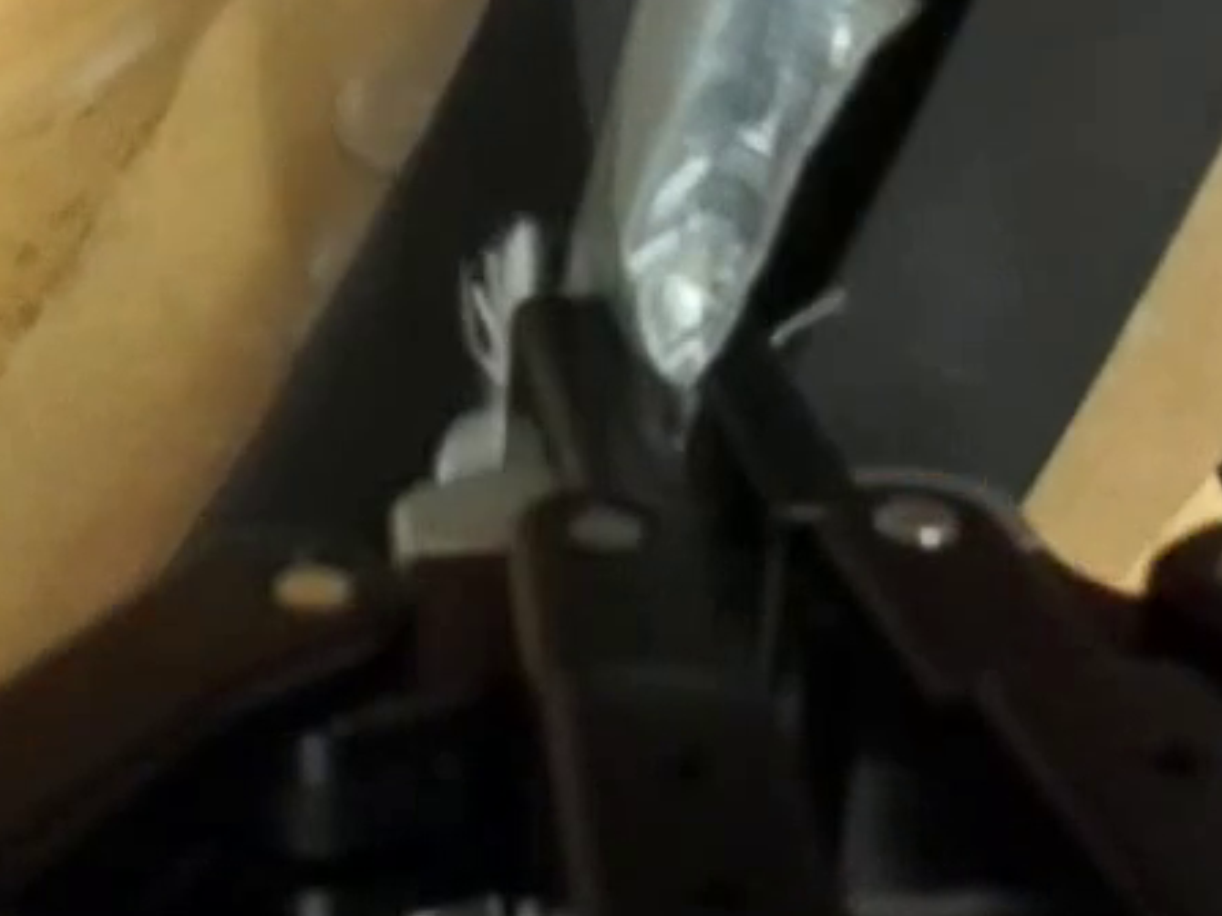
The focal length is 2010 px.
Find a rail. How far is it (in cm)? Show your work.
Pixel: (1083, 116)
Opposite edges: (915, 108), (1176, 226)
Size in the image = sqrt((1176 - 915)^2 + (226 - 108)^2) = 286 px
Actual size: about 3.0 cm
Depth = focal length * actual size / size in the image = 2010 * 3.0 / 286 = 21.1 cm
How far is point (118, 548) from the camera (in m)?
0.231
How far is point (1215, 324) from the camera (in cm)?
22.0
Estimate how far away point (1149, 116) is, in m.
0.196
